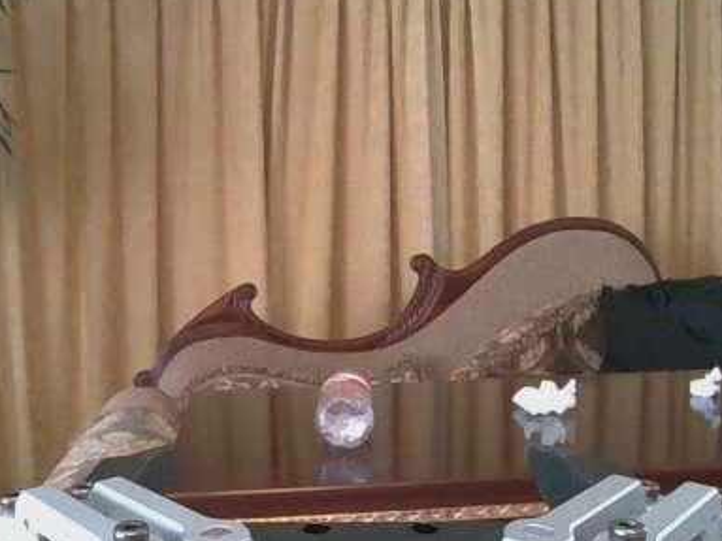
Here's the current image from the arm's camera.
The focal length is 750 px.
Query: The bottle seen at 344,404 is how far from the camera?
Result: 82.4 cm
Query: I'm about to grab the bottle seen at 344,404. How wide is it?
Result: 6.1 cm
